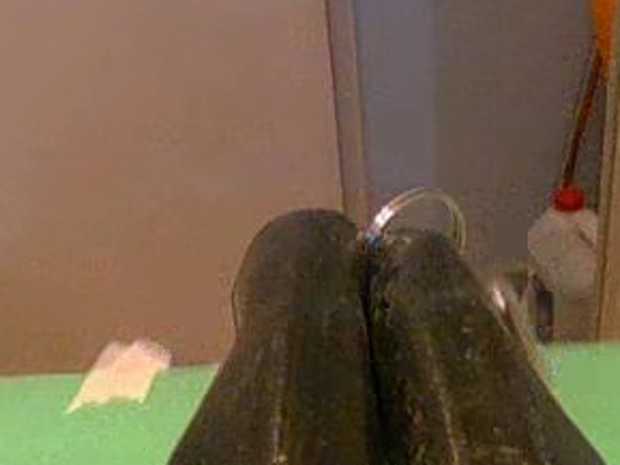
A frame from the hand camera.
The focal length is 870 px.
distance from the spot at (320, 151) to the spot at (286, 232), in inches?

approx. 40 inches

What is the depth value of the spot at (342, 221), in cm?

approx. 10 centimetres

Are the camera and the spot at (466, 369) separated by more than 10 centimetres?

no

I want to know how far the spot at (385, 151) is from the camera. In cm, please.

approx. 112 centimetres

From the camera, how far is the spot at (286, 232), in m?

approx. 0.09 metres

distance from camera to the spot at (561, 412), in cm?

approx. 7 centimetres

